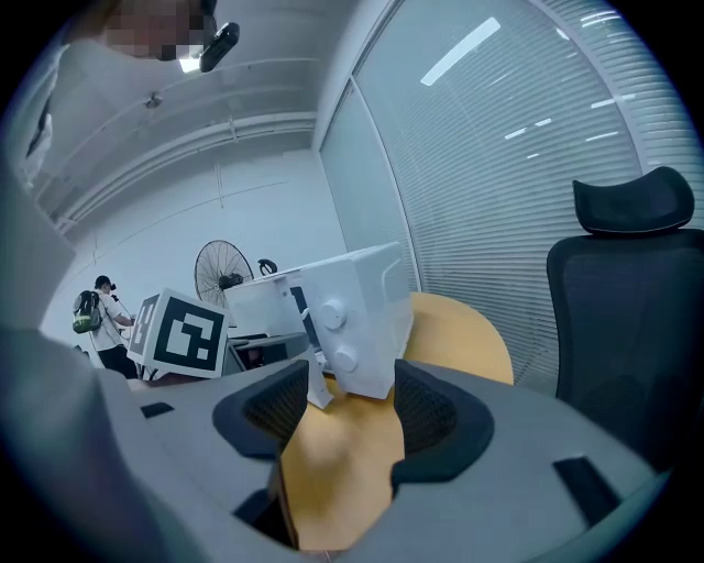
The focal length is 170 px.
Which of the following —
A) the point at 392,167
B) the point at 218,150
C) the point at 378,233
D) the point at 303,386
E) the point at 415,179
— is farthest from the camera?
the point at 218,150

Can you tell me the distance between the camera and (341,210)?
1789 millimetres

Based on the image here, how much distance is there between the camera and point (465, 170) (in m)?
0.54

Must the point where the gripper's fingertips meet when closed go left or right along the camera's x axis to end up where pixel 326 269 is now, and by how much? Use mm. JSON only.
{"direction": "left", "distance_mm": 25}

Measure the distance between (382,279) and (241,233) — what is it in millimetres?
2076

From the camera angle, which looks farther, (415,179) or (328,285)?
(415,179)

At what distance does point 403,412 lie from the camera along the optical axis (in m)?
0.08

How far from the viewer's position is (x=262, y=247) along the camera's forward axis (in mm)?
1836

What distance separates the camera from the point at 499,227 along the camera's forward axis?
49.6 cm

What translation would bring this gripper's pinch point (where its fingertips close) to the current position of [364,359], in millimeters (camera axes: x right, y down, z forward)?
(30, 67, 127)

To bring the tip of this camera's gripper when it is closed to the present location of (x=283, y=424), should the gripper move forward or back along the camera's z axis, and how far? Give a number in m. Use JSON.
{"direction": "back", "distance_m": 0.042}

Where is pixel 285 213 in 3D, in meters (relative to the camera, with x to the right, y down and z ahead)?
(-0.792, -0.803, 1.901)

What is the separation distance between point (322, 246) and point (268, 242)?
661 mm

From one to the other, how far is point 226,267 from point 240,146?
176.1 centimetres

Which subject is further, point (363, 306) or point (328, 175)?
point (328, 175)

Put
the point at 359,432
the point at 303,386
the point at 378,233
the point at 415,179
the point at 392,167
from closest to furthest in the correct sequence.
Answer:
the point at 303,386 → the point at 359,432 → the point at 415,179 → the point at 392,167 → the point at 378,233

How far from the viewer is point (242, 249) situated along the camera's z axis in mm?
1763

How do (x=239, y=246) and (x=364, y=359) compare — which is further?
(x=239, y=246)

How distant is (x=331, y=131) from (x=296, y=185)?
80.5 cm

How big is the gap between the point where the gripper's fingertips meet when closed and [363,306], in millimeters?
109

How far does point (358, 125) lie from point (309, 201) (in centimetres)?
114.2

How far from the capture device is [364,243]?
1548 mm

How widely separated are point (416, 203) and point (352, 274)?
0.86 meters

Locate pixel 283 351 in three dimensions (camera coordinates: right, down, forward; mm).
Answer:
(-81, 89, 186)

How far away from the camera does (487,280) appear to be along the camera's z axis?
1.991ft

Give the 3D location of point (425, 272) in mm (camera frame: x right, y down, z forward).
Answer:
(464, -40, 965)

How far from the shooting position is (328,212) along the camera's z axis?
203.2 centimetres
